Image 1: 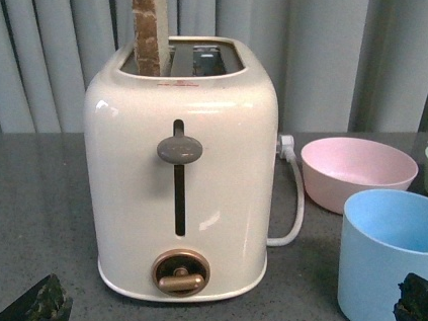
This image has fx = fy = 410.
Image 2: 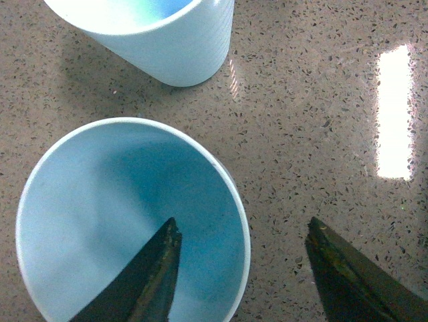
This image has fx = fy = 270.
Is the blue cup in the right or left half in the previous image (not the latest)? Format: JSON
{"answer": "right"}

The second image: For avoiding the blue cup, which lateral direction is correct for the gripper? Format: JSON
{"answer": "right"}

